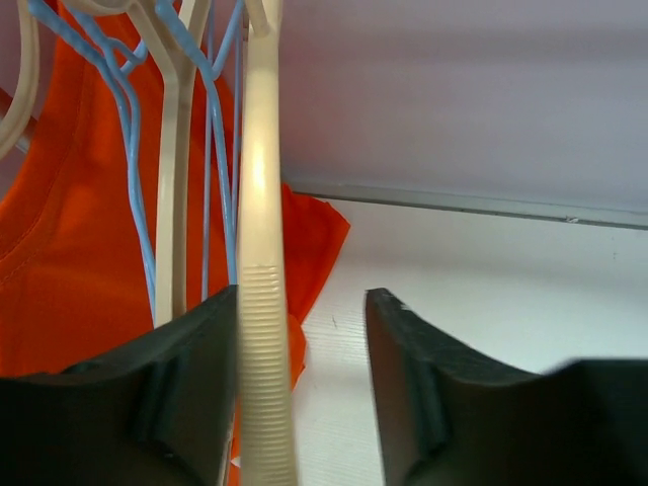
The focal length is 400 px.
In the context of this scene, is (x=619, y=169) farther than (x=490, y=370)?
Yes

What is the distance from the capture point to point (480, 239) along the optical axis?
579 millimetres

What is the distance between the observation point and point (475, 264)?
565 millimetres

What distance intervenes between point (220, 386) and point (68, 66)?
0.664 feet

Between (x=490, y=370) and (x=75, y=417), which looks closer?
(x=75, y=417)

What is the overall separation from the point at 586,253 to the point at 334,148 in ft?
1.268

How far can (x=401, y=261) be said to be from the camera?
579 millimetres

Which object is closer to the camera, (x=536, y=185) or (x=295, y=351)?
(x=295, y=351)

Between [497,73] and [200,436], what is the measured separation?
43.7 centimetres

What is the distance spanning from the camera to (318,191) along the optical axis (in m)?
0.648

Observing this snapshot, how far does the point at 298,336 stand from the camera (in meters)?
0.525

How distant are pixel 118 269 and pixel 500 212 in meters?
0.544

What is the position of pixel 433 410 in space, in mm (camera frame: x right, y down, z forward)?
(17, 25, 60)

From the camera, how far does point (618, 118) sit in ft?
1.409

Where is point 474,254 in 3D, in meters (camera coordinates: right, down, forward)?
(0.223, 0.008, 0.571)

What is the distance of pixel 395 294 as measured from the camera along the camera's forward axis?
562 millimetres

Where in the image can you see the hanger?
(257, 304)

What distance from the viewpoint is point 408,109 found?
470 millimetres
